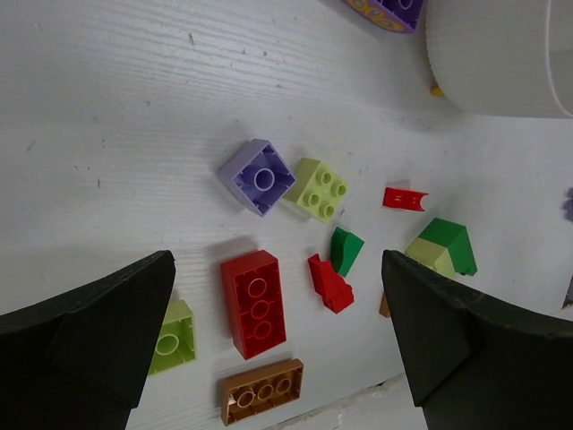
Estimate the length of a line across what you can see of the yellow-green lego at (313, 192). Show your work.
True span ~ 3.2 cm
Edges: (304, 209), (329, 167)
Span in pixels = sqrt((329 - 304)**2 + (209 - 167)**2) = 49 px
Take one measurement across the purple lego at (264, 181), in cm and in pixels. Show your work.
True span ~ 3.7 cm
Edges: (236, 153), (280, 197)
Span in pixels = sqrt((280 - 236)**2 + (197 - 153)**2) = 62 px
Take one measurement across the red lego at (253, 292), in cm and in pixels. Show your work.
True span ~ 6.6 cm
Edges: (247, 255), (263, 351)
Span in pixels = sqrt((263 - 247)**2 + (351 - 255)**2) = 97 px
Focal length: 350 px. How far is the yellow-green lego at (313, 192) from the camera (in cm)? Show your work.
Depth = focal length * true span / span in pixels = 350 * 3.2 / 49 = 22.9 cm
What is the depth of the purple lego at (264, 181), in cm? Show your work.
Depth = focal length * true span / span in pixels = 350 * 3.7 / 62 = 20.9 cm
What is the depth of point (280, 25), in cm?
20.4
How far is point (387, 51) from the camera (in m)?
0.252
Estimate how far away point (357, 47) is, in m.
0.238
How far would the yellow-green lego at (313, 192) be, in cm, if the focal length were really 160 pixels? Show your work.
Depth = focal length * true span / span in pixels = 160 * 3.2 / 49 = 10.4 cm
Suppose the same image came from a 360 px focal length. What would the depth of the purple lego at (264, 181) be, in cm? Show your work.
Depth = focal length * true span / span in pixels = 360 * 3.7 / 62 = 21.5 cm
